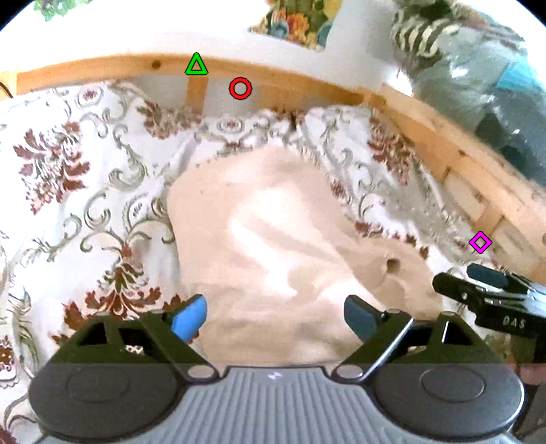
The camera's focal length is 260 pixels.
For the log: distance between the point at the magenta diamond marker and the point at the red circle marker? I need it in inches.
roughly 25.8 inches
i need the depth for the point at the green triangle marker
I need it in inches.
Roughly 18.3 inches.
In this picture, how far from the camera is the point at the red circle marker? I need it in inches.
Close to 22.0 inches.
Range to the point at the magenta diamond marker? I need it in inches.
Roughly 15.4 inches from the viewpoint.
